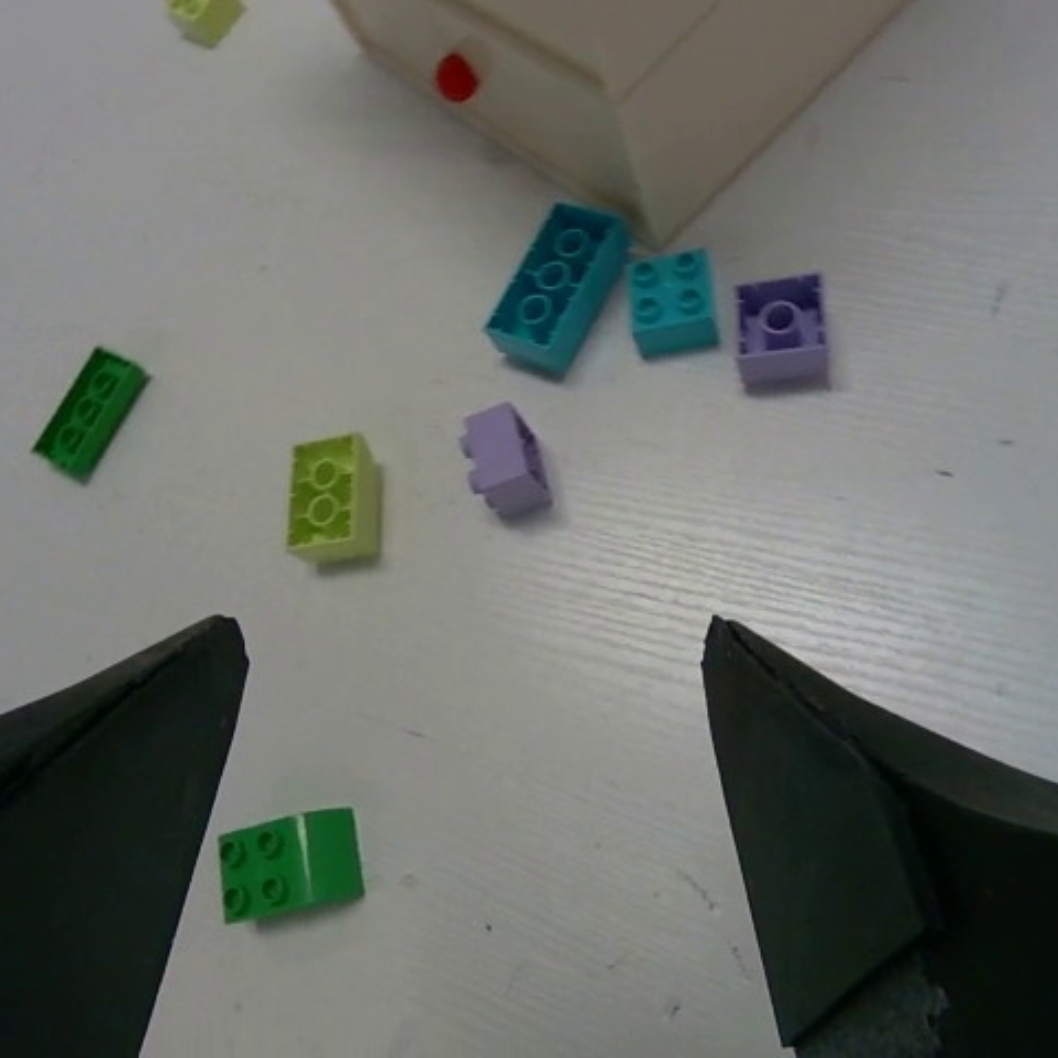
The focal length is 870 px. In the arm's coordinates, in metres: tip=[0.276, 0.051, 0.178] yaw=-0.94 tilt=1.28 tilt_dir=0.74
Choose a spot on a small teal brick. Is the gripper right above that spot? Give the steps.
Small teal brick: at (549, 307)
Going straight down, the gripper lands at: (654, 760)
Error right in the picture ~ -0.027 m
Error up in the picture ~ 0.173 m
Picture right, in the arm's axes = (cos(yaw), sin(yaw)) = (cos(-0.94), sin(-0.94)) = (0.590, -0.808)
Picture up, in the arm's axes = (-sin(yaw), cos(yaw)) = (0.808, 0.590)
Move = error right * picture right + error up * picture up = -0.027 * (0.590, -0.808) + 0.173 * (0.808, 0.590) = (0.124, 0.124) m
Target = tip + move = (0.276, 0.051) + (0.124, 0.124) = (0.400, 0.175) m
Distance to move = sqrt(0.124**2 + 0.124**2) = 0.175 m
Lined up (within 0.02 m)? 0.175 >= 0.02, so no
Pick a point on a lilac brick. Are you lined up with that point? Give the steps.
Lilac brick: at (505, 474)
Going straight down, the gripper lands at: (654, 760)
Error right in the picture ~ -0.043 m
Error up in the picture ~ 0.099 m
Picture right, in the arm's axes = (cos(yaw), sin(yaw)) = (cos(-0.94), sin(-0.94)) = (0.590, -0.808)
Picture up, in the arm's axes = (-sin(yaw), cos(yaw)) = (0.808, 0.590)
Move = error right * picture right + error up * picture up = -0.043 * (0.590, -0.808) + 0.099 * (0.808, 0.590) = (0.055, 0.093) m
Target = tip + move = (0.276, 0.051) + (0.055, 0.093) = (0.331, 0.144) m
Distance to move = sqrt(0.055**2 + 0.093**2) = 0.108 m
Lined up (within 0.02 m)? 0.108 >= 0.02, so no
